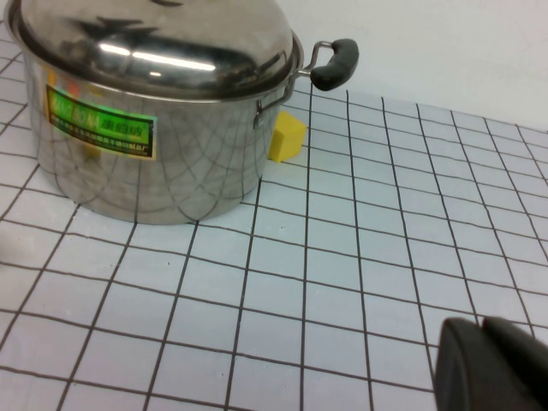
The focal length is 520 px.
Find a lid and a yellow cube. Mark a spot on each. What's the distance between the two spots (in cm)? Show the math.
Lid: pixel (191, 49), depth ~ 36.7 cm
Yellow cube: pixel (289, 132), depth ~ 56.1 cm
Gap across the image ~ 8.0 cm
Depth gap = 56.1 - 36.7 = 19.4 cm
Distance = sqrt(gap across the image**2 + depth gap**2) = sqrt(8.0**2 + 19.4**2) = 21.0 cm
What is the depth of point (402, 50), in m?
0.724
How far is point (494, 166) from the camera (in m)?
0.685
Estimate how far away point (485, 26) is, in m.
0.701
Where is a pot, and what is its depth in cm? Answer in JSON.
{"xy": [155, 100], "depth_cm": 36.5}
